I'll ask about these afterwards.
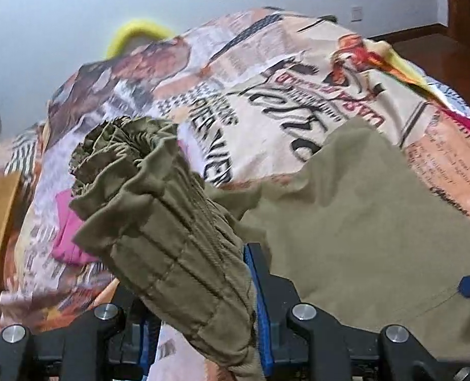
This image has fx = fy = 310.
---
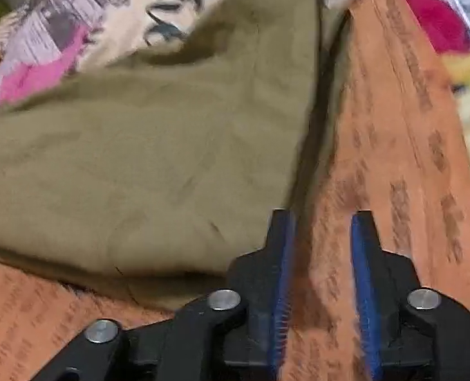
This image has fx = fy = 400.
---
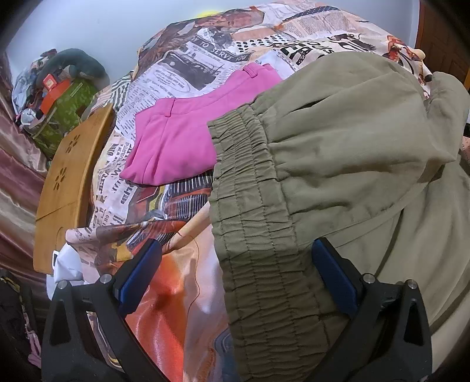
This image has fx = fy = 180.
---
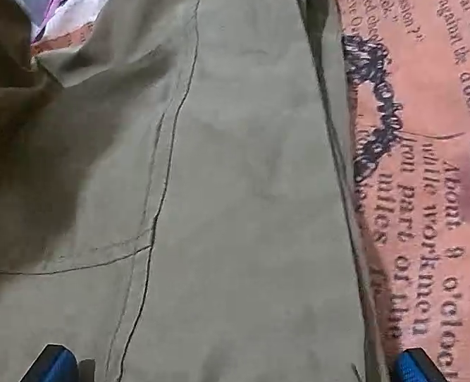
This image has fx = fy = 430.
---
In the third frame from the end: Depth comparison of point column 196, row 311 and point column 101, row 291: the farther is point column 101, row 291.
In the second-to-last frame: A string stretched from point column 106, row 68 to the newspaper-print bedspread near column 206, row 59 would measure 1239 millimetres.
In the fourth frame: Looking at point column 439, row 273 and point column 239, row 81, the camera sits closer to point column 439, row 273.
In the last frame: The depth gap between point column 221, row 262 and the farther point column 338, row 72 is 61 millimetres.
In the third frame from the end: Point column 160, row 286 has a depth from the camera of 193 millimetres.
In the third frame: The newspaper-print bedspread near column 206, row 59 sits 344 millimetres from the camera.
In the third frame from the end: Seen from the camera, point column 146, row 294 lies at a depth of 194 millimetres.
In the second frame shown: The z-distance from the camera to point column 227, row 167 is 249 millimetres.
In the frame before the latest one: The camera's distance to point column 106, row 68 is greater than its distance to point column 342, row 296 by 816 millimetres.
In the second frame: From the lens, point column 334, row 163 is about 258 millimetres away.
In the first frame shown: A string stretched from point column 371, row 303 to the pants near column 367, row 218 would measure 102 millimetres.
